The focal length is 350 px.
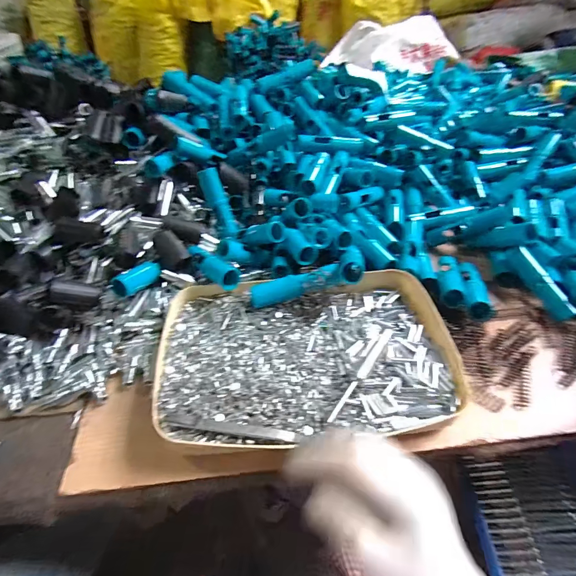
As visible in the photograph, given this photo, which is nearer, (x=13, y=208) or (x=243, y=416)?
(x=243, y=416)

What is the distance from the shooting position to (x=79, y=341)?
48.1 cm

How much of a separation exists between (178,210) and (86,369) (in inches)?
11.79

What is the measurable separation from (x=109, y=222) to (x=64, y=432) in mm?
308

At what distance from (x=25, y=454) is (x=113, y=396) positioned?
0.107 m

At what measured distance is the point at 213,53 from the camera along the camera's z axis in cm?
232.8

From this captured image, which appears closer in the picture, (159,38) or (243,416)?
(243,416)

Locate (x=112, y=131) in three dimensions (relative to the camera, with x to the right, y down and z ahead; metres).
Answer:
(-0.298, -0.266, 0.603)

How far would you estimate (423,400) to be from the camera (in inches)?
14.53

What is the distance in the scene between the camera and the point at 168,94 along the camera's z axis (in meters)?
0.620

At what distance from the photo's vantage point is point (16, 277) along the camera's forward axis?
49.0 centimetres

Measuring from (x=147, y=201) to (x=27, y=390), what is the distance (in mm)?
332

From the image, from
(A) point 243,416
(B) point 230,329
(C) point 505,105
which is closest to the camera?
(A) point 243,416

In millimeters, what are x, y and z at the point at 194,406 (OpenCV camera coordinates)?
(-96, 121, 362)

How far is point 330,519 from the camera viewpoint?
219mm

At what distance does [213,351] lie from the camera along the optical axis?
42.2 centimetres

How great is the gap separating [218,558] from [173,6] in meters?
2.727

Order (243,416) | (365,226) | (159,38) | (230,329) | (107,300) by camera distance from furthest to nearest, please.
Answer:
(159,38)
(365,226)
(107,300)
(230,329)
(243,416)

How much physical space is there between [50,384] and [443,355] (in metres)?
0.470

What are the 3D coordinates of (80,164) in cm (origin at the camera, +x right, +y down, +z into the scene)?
(-37.7, -22.4, 64.2)

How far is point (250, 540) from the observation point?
0.742 metres

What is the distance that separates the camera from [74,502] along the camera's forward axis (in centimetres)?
34.7

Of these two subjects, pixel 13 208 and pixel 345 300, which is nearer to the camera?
pixel 345 300
